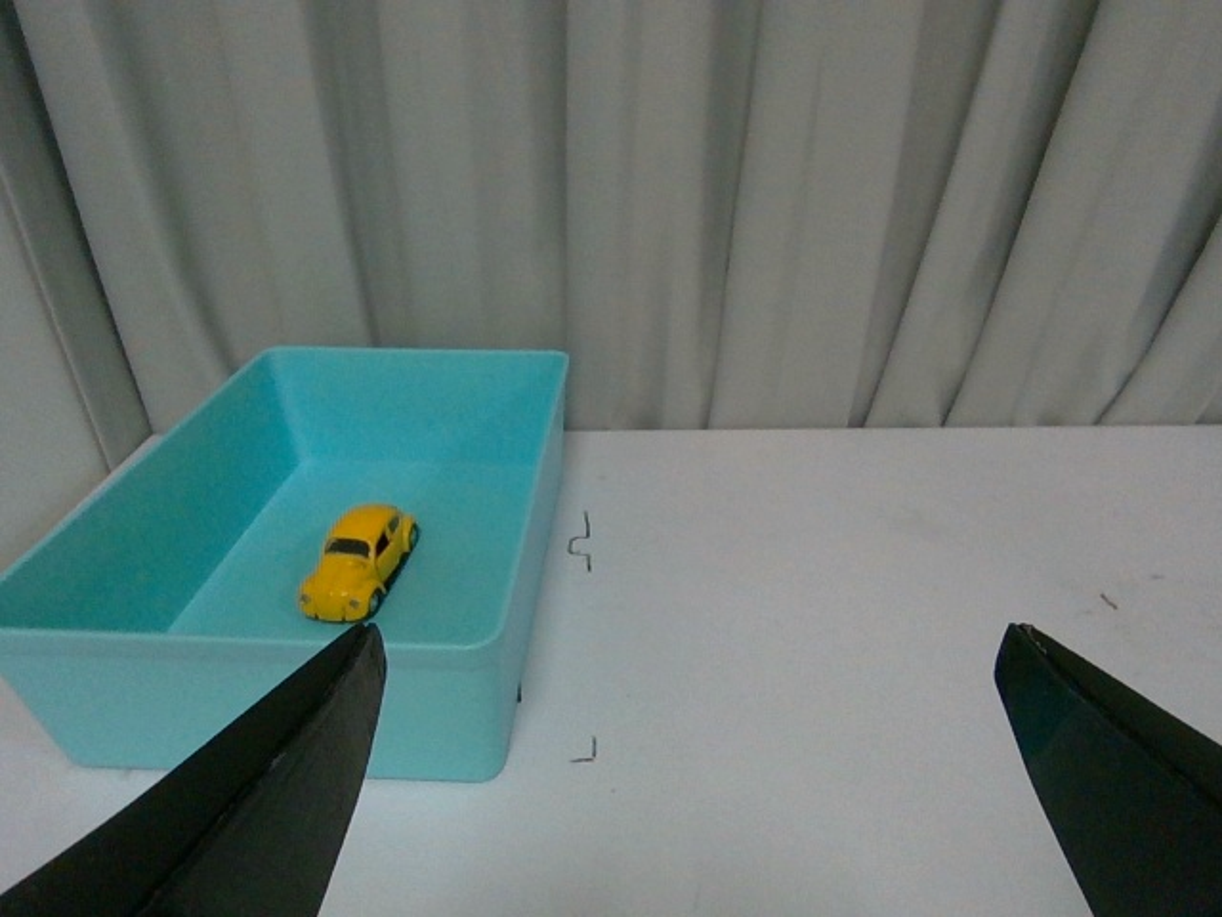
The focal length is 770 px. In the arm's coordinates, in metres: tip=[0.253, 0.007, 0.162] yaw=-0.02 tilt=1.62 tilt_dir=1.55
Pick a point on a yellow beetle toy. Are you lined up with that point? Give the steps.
Yellow beetle toy: at (359, 558)
Going straight down, the gripper lands: below the image
Gap right in the image ≈ -0.150 m
Gap up in the image ≈ 0.291 m
Image right, in the arm's axes = (cos(yaw), sin(yaw)) = (cos(-0.02), sin(-0.02)) = (1.000, -0.020)
Image up, in the arm's axes = (-sin(yaw), cos(yaw)) = (0.020, 1.000)
Move = gap right · image right + gap up · image up = -0.150 · (1.000, -0.020) + 0.291 · (0.020, 1.000) = (-0.144, 0.294) m
Goal = tip + move = (0.253, 0.007) + (-0.144, 0.294) = (0.109, 0.301) m
Length of the move = √((-0.144)² + 0.294²) = 0.327 m
Lined up (within 0.02 m)? 0.327 ≥ 0.02, so no
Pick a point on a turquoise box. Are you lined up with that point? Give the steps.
Turquoise box: at (461, 673)
Going straight down, the gripper lands: below the image
Gap right in the image ≈ -0.067 m
Gap up in the image ≈ 0.166 m
Image right, in the arm's axes = (cos(yaw), sin(yaw)) = (cos(-0.02), sin(-0.02)) = (1.000, -0.020)
Image up, in the arm's axes = (-sin(yaw), cos(yaw)) = (0.020, 1.000)
Move = gap right · image right + gap up · image up = -0.067 · (1.000, -0.020) + 0.166 · (0.020, 1.000) = (-0.064, 0.167) m
Goal = tip + move = (0.253, 0.007) + (-0.064, 0.167) = (0.189, 0.174) m
Length of the move = √((-0.064)² + 0.167²) = 0.179 m
Lined up (within 0.02 m)? 0.179 ≥ 0.02, so no
